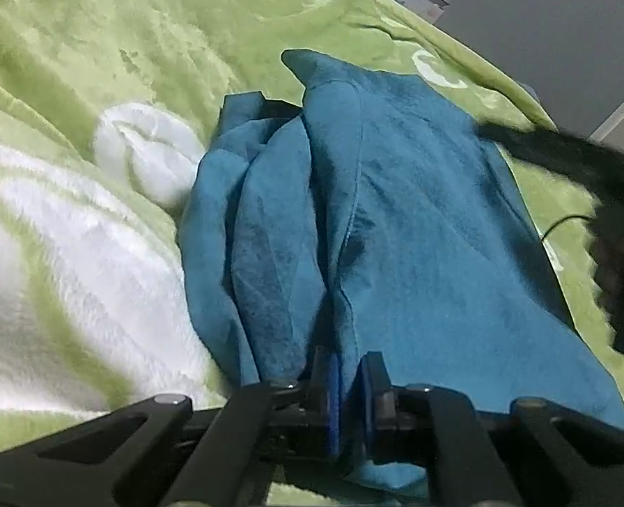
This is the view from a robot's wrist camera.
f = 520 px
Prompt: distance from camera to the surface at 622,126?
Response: 239.2 centimeters.

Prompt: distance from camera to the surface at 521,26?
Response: 203.6 centimeters.

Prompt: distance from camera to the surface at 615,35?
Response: 205.3 centimeters.

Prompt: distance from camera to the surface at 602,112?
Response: 238.0 centimeters.

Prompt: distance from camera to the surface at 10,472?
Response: 6.4 centimeters.

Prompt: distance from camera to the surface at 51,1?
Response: 32.8 centimeters.

